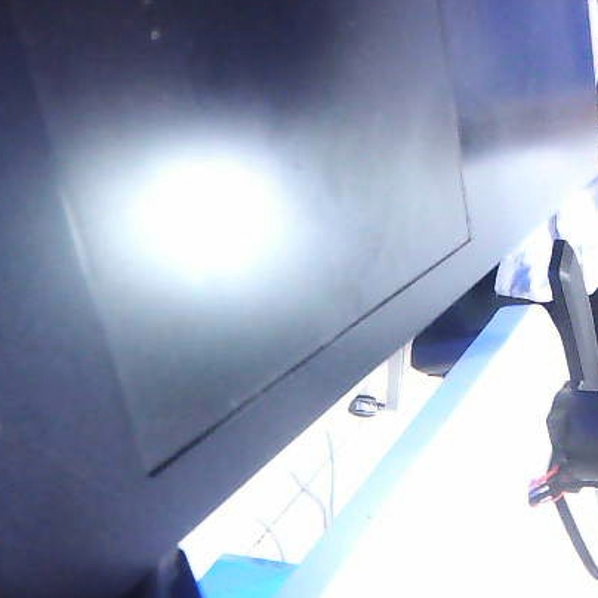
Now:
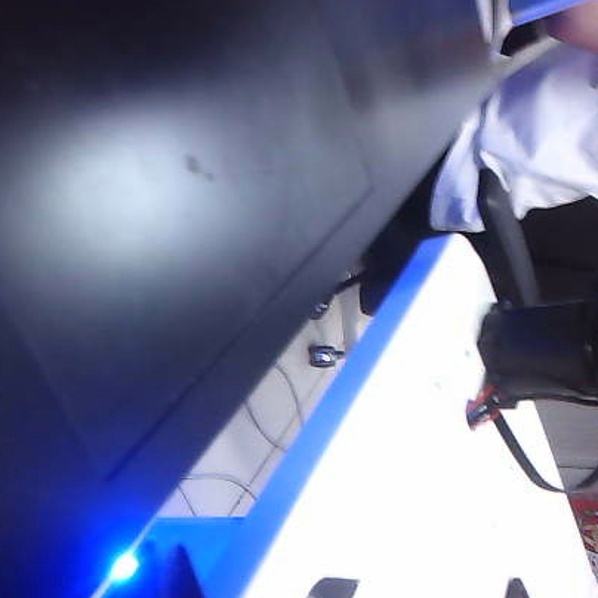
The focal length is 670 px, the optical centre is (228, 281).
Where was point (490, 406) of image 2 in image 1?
[553, 487]
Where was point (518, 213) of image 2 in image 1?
[589, 289]
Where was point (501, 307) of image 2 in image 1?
[574, 386]
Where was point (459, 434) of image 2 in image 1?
[516, 511]
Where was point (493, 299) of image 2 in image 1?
[567, 377]
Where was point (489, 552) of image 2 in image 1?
out of view
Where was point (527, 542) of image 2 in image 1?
out of view
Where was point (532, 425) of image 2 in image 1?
[588, 512]
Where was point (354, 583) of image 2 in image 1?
out of view
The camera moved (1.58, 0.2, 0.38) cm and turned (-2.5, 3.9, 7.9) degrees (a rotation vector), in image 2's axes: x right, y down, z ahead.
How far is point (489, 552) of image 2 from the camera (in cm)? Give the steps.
Match in image 1: out of view, so can't triangulate
Estimated depth ≈ 39.1 cm
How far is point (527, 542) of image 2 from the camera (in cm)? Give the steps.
Match in image 1: out of view, so can't triangulate
Estimated depth ≈ 43.8 cm
